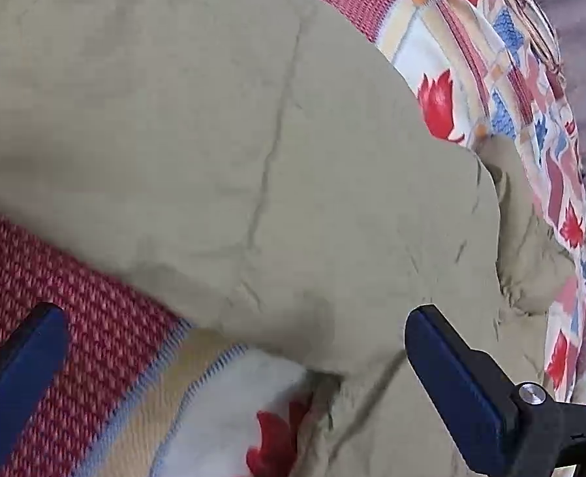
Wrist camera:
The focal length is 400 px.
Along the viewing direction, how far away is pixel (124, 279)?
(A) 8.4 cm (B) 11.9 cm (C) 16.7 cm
(B) 11.9 cm
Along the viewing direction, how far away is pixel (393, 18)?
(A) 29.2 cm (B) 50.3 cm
(A) 29.2 cm
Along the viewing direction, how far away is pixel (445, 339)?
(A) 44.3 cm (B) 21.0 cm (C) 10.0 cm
(C) 10.0 cm
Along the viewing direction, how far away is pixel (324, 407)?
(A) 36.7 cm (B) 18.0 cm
(B) 18.0 cm
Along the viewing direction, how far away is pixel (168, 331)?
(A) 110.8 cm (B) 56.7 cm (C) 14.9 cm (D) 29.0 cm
(C) 14.9 cm
